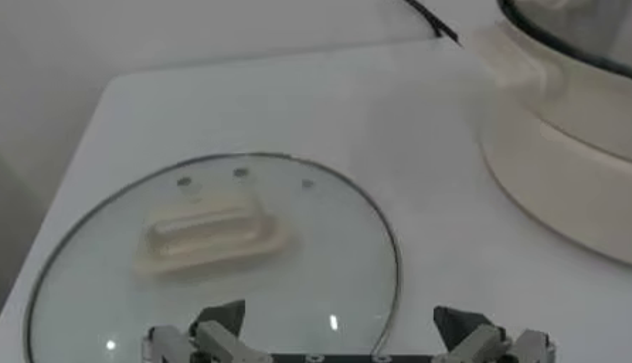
Input: Need the closer of the surface at (309, 237) and the surface at (305, 119) to the camera.
Output: The surface at (309, 237)
Input: Find the distance between the surface at (510, 6) and the camera. I need it in centimeters.
Output: About 34.8 cm
Input: which of the surface at (374, 216) and the surface at (598, 149) does the camera see from farther away
Output: The surface at (374, 216)
